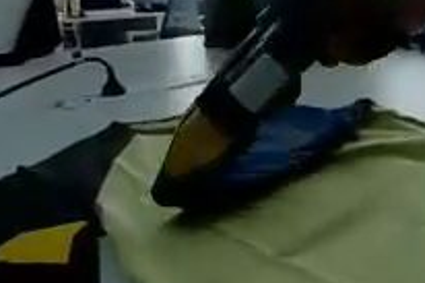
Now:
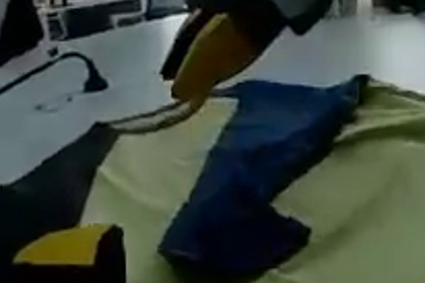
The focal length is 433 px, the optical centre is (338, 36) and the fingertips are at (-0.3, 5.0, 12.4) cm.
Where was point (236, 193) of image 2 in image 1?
[242, 186]
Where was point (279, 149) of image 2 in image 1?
[283, 156]
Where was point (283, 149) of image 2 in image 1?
[287, 157]
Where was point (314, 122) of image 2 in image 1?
[317, 137]
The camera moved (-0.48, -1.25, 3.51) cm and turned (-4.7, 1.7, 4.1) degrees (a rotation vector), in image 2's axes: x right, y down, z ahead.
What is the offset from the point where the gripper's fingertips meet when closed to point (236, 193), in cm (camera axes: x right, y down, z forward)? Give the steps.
In image 1: (242, 186)
Lens distortion: large, but it mostly cancels out here
Corrected for the turn = (242, 186) rotated by (4.7, -1.7, -4.1) degrees = (241, 155)
Shift in y = 155 - 193 = -38 px
Pixels from centre = 155 - 36 = 119 px
Depth = (focal length × move down - pixels from centre × move ahead) / shift = (433 × (-1.25) - 119 × 3.51) / (-38) = (-541.25 - 417.69) / (-38) = -958.94 / (-38) = 25.2 cm
Right of the camera ≈ -6.4 cm
Down from the camera ≈ 9.7 cm
From the fingertips = (right, down, depth) - fingertips = (-6.4, 9.7, 25.2) - (-0.3, 5.0, 12.4) = (-6.1, 4.7, 12.8) cm
Would closing now pinch that exact spot? no
